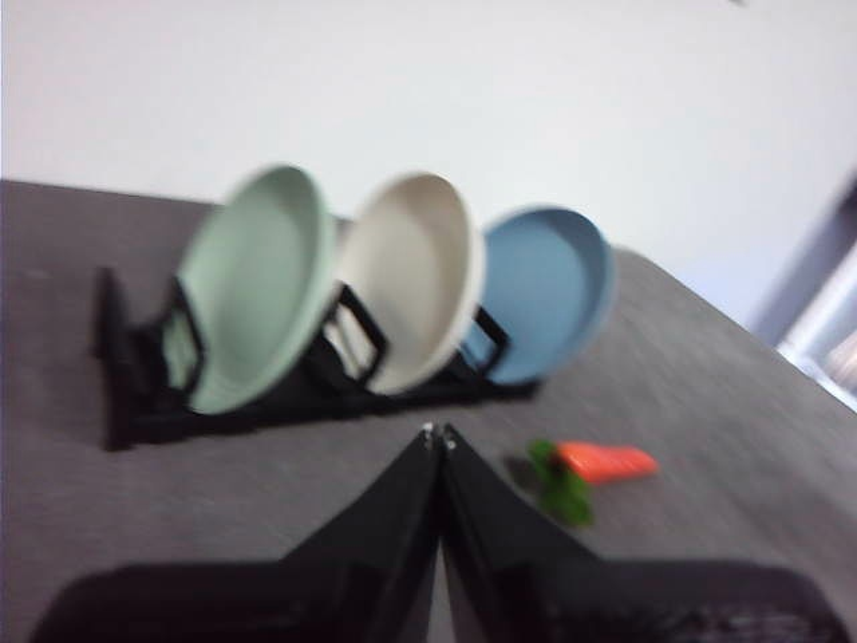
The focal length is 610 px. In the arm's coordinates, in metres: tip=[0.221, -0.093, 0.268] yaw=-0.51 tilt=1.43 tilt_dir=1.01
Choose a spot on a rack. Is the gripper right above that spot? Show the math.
Rack: pixel (147, 401)
Going straight down, the gripper lands: below the image
Offset right in the image ≈ -0.147 m
Offset up in the image ≈ 0.265 m
Image right, in the arm's axes = (cos(yaw), sin(yaw)) = (cos(-0.51), sin(-0.51)) = (0.873, -0.488)
Image up, in the arm's axes = (-sin(yaw), cos(yaw)) = (0.488, 0.873)
Move = offset right × image right + offset up × image up = -0.147 × (0.873, -0.488) + 0.265 × (0.488, 0.873) = (0.001, 0.303) m
New position = tip + move = (0.221, -0.093) + (0.001, 0.303) = (0.222, 0.210) m
Length of the move = √(0.001² + 0.303²) = 0.303 m
Lined up (within 0.02 m)? 0.303 ≥ 0.02, so no
